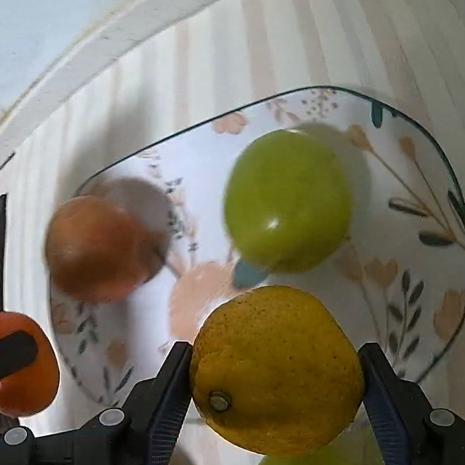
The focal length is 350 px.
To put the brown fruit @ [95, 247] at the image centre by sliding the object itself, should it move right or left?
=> Right.
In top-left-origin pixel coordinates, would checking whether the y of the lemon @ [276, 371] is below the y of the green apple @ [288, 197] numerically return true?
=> No.
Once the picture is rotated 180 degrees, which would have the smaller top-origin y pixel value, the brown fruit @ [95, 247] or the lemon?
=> The lemon.
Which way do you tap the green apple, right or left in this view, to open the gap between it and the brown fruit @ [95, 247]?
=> Right.
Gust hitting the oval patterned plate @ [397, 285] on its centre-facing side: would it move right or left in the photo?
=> Right.
